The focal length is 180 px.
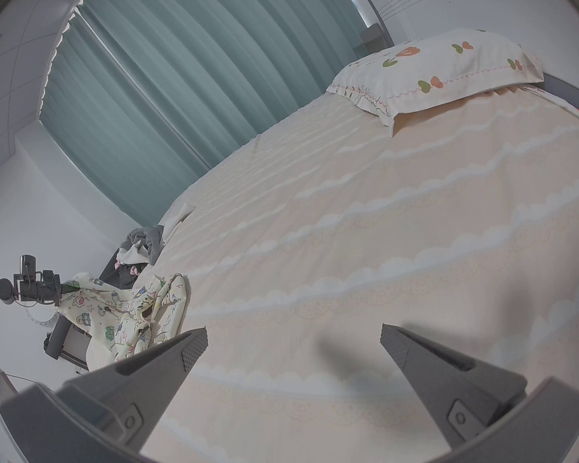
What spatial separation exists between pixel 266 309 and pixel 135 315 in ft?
1.008

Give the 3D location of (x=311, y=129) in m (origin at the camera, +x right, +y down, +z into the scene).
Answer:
(0.062, -0.288, 0.486)

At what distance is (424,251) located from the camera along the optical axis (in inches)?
4.70

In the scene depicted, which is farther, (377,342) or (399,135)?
(399,135)

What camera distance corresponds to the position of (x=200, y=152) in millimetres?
1496

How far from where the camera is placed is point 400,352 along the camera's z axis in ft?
0.223

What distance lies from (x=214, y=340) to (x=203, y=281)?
116 mm

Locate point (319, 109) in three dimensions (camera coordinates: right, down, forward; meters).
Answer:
(0.116, -0.470, 0.634)

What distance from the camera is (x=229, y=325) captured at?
184 mm

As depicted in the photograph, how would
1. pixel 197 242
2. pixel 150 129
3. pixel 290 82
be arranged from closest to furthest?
pixel 197 242
pixel 290 82
pixel 150 129

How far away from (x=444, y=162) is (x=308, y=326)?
0.214m

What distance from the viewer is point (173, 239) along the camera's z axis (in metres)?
0.582

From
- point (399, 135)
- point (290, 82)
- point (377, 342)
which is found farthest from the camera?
point (290, 82)

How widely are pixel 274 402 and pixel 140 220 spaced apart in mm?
2946

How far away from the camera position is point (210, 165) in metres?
1.586

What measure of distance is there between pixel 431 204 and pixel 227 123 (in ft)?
5.169

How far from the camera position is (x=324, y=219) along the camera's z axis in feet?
0.678

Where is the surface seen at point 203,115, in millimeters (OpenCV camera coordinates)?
(-686, -941, 1269)

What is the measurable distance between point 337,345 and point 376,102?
35.1 cm

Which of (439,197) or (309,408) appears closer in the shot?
(309,408)

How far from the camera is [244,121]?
1309 millimetres

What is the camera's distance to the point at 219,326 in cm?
19.2

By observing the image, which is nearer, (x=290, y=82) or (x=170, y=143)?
(x=290, y=82)
